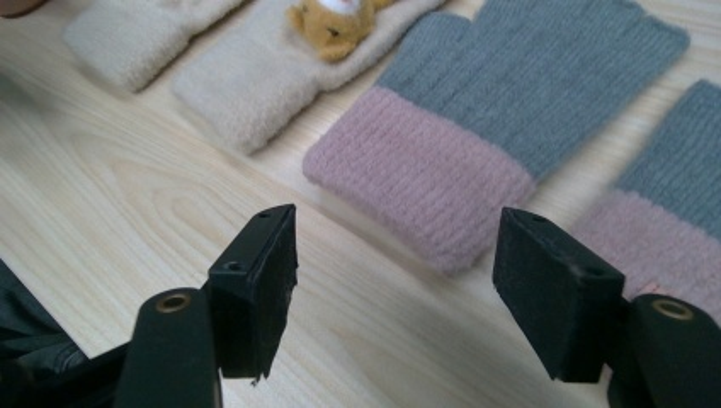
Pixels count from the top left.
- depth order the spot at (527, 184) vs the spot at (429, 70) - farther: spot at (429, 70)
- the spot at (87, 339) observed depth (meters): 0.157
- distance camera to the spot at (38, 116) (meters): 0.232
- dist the spot at (429, 70) to the spot at (499, 113) (meters): 0.040
- spatial distance the spot at (87, 339) to the spot at (527, 184) (meters): 0.191
- closest between the spot at (182, 211) and the spot at (499, 113): spot at (499, 113)
- depth to the spot at (417, 198) (meters): 0.136
